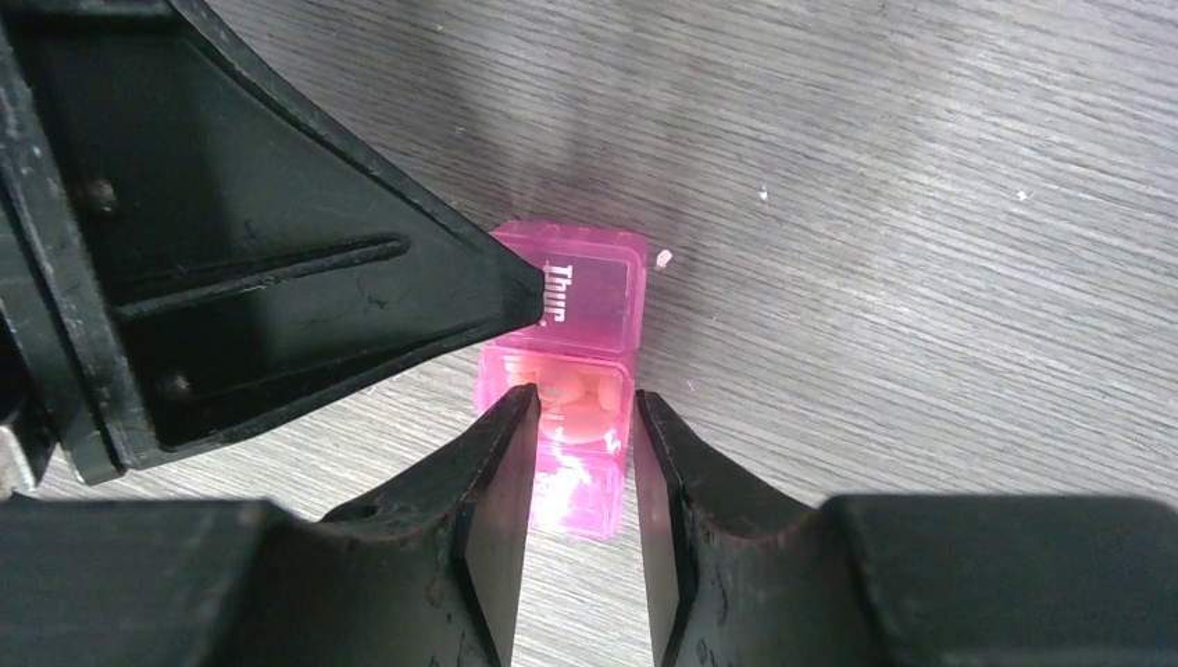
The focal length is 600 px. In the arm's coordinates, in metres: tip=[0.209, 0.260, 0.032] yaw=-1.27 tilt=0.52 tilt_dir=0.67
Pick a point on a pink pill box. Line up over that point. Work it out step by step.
Pink pill box: pixel (574, 353)
Spot straight below the gripper: (580, 403)
Error right in the image ≈ -0.001 m
Error up in the image ≈ 0.014 m
Image right, in the arm's axes = (cos(yaw), sin(yaw)) = (cos(-1.27), sin(-1.27)) = (0.296, -0.955)
Image up, in the arm's axes = (-sin(yaw), cos(yaw)) = (0.955, 0.296)
Move = error right × image right + error up × image up = -0.001 × (0.296, -0.955) + 0.014 × (0.955, 0.296) = (0.013, 0.005) m
Target = tip + move = (0.209, 0.260) + (0.013, 0.005) = (0.222, 0.265) m
Distance to move = √(0.013² + 0.005²) = 0.014 m
Lined up before moving (within 0.02 m)? 0.014 < 0.02, so yes
